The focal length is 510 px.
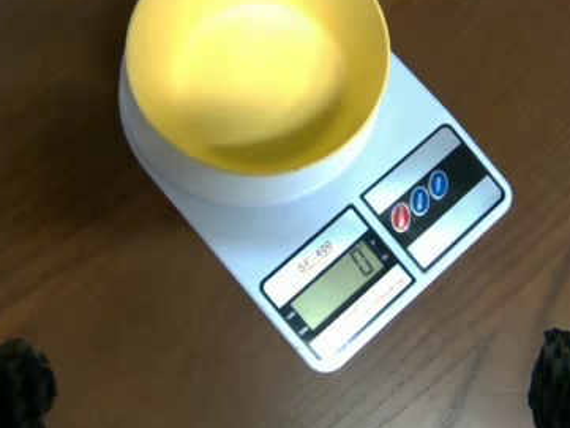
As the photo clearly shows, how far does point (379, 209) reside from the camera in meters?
0.281

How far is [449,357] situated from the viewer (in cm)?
28.9

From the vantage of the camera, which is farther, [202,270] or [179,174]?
[202,270]

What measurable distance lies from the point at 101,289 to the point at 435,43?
251 millimetres

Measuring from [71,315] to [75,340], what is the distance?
1.4cm

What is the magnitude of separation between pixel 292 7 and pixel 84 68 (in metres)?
0.134

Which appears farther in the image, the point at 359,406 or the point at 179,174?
the point at 359,406

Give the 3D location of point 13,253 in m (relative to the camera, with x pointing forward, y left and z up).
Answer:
(0.291, 0.153, -0.022)

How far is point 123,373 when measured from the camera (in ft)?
0.927

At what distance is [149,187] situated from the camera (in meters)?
0.299

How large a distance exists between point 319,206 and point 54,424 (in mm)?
182

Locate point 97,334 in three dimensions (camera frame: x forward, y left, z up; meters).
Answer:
(0.286, 0.103, -0.065)

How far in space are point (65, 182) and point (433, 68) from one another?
0.233m

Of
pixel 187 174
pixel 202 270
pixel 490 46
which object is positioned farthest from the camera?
pixel 490 46

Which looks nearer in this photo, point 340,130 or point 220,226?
point 340,130

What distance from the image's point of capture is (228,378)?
28.4 centimetres

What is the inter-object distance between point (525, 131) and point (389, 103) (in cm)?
9.3

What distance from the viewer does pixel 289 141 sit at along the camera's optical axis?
0.266 m

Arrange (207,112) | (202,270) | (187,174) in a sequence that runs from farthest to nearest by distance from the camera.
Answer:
(202,270) → (207,112) → (187,174)

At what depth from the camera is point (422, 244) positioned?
0.283m

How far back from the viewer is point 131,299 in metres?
0.289

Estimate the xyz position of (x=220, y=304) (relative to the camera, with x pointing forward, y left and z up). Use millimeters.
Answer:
(290, 36, -50)

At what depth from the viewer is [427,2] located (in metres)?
0.325
